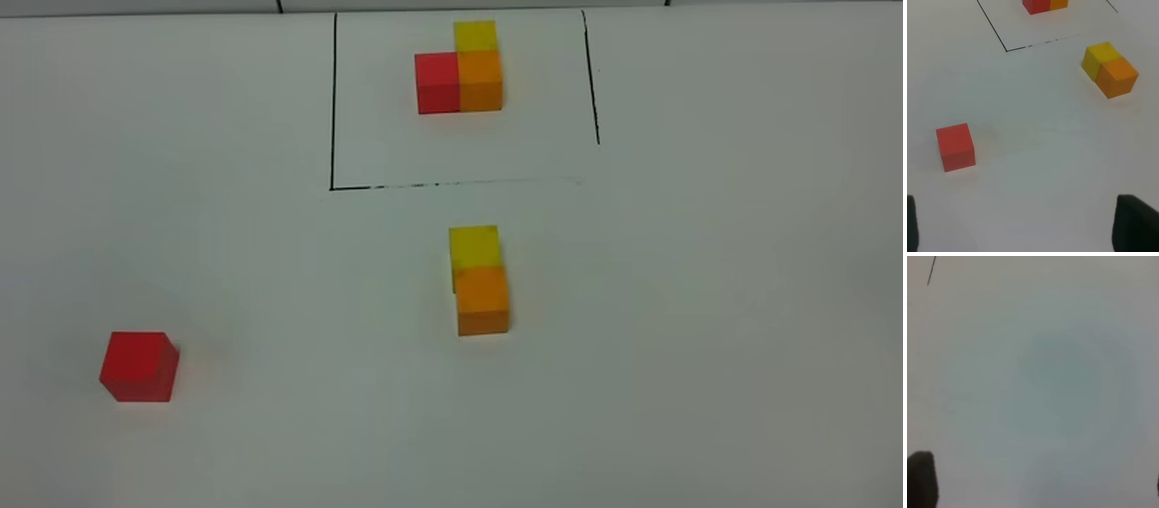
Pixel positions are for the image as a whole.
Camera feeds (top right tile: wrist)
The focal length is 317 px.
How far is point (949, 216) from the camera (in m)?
0.370
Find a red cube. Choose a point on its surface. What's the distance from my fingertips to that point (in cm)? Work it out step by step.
Where the fingertips would meet: at (1018, 205), depth: about 12.4 cm
Red cube: at (956, 147), depth: about 37.9 cm
Ahead = object depth - fingertip depth = 37.9 - 12.4 = 25.5 cm
Right of the fingertips: about -6.7 cm
Down from the fingertips: about -0.7 cm
Straight-line distance = sqrt(ahead^2 + right^2 + down^2) = sqrt(25.5^2 + (-6.7)^2 + (-0.7)^2) = 26.4 cm
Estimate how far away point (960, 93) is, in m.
0.484
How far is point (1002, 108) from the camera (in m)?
0.470
